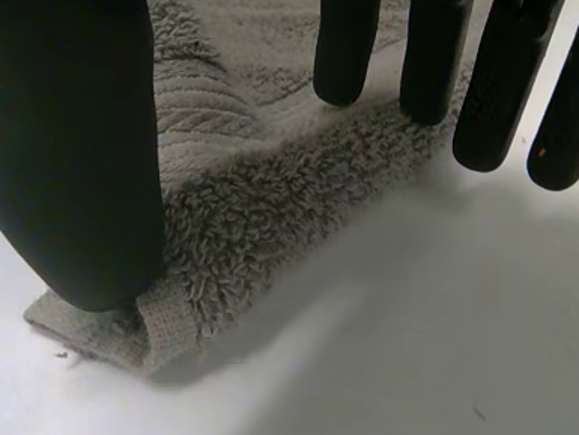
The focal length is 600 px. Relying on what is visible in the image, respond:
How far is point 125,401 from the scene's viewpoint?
0.846 feet

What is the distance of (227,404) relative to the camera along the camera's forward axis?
9.94 inches

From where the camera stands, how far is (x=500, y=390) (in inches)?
9.70

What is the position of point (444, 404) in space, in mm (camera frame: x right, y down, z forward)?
(66, 79, 244)

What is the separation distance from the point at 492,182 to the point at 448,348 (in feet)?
0.383

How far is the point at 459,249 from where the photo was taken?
11.87 inches

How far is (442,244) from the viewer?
0.996 feet

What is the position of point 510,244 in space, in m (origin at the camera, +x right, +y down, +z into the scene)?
(0.116, 0.014, 0.302)

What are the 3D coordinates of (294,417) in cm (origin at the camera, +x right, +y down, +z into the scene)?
(0.2, 8.4, 24.7)

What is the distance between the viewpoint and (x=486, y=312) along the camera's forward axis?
27.4 centimetres

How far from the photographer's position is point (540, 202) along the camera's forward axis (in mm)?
322

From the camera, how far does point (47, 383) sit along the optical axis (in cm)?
26.7

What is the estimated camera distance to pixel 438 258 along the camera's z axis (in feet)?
0.978
